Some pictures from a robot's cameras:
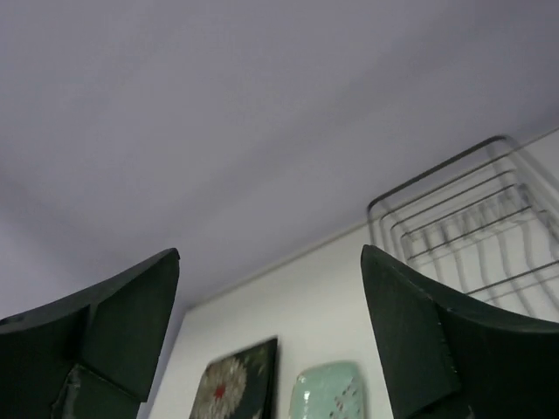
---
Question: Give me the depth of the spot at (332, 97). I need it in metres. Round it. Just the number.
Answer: 0.64

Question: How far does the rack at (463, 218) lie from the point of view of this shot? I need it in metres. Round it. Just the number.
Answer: 0.61

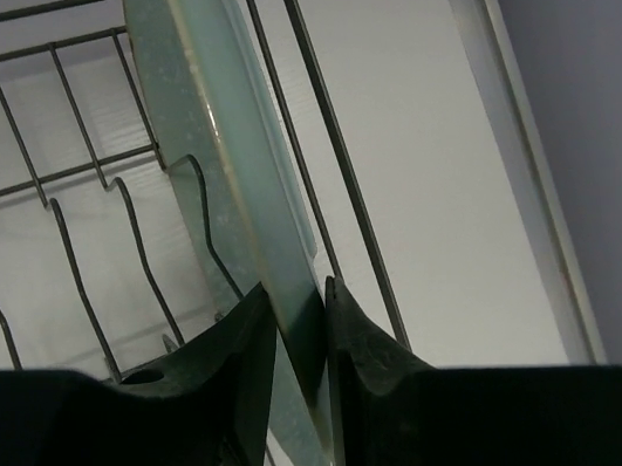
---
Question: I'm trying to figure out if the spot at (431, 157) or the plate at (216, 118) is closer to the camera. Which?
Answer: plate at (216, 118)

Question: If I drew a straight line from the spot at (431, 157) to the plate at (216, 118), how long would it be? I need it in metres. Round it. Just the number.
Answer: 0.22

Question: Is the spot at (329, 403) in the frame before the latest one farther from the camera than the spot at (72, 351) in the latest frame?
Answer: yes

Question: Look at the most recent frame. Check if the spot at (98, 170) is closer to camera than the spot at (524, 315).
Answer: yes

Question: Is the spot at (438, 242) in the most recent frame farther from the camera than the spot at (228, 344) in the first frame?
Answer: no

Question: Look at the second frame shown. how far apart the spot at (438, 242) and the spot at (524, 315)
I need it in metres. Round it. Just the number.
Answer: 0.09

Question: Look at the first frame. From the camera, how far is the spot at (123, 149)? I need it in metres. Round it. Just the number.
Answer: 0.76

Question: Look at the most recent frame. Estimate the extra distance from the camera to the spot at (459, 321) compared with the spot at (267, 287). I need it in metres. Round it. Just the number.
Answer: 0.20

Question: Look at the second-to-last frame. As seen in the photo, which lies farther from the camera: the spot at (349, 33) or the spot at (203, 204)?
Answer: spot at (203, 204)

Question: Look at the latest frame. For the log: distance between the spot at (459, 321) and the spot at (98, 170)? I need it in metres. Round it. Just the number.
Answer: 0.25

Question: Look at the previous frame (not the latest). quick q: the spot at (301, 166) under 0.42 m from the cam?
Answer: no

